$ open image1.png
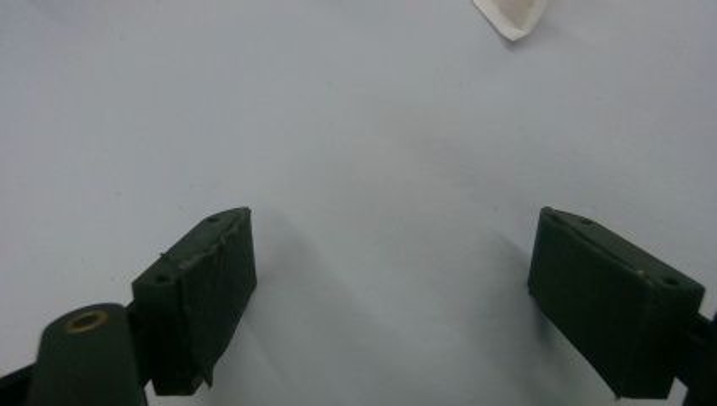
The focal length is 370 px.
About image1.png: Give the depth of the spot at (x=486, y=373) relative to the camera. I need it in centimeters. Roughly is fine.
10 centimeters
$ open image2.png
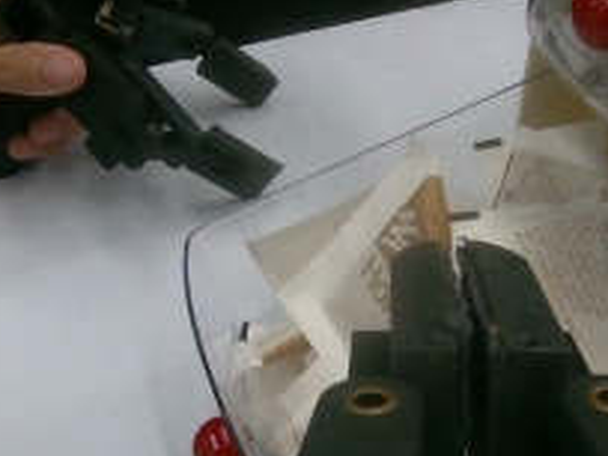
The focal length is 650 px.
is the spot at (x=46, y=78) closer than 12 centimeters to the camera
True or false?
false
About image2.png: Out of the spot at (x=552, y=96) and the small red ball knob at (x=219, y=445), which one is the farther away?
the spot at (x=552, y=96)
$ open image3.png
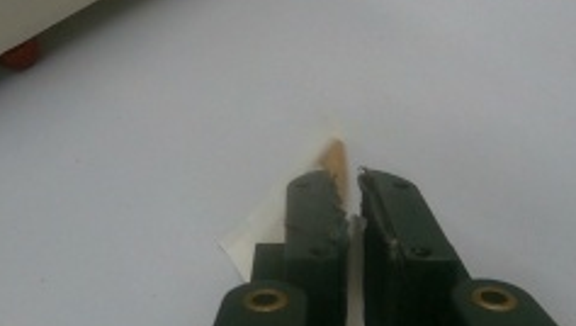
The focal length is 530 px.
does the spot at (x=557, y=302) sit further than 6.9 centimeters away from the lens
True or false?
true
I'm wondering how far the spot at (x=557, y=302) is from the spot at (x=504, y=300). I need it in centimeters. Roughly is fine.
8 centimeters
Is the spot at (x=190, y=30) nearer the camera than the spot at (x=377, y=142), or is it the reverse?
the spot at (x=377, y=142)
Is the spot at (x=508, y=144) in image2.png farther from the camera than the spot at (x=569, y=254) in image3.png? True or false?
true
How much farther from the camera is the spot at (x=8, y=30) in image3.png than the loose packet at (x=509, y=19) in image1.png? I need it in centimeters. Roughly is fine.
3 centimeters
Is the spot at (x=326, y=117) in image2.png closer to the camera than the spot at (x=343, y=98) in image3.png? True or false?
false
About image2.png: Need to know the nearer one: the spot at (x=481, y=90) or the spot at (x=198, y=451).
the spot at (x=198, y=451)
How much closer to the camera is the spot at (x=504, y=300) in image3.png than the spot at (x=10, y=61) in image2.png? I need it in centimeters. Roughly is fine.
19 centimeters
